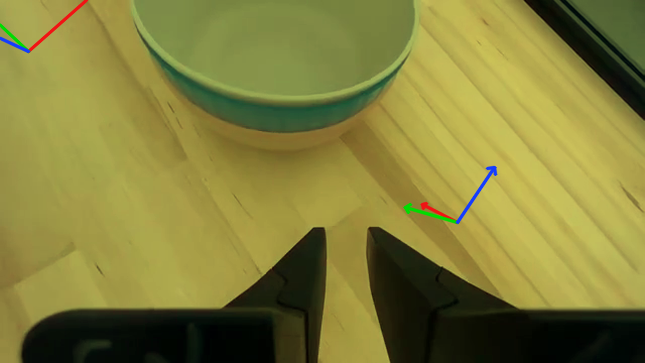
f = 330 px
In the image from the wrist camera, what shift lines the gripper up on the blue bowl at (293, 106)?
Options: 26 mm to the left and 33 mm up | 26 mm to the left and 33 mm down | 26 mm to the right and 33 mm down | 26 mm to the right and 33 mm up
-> 26 mm to the left and 33 mm up
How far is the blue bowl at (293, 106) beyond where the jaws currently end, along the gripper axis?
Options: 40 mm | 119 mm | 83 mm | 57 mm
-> 83 mm
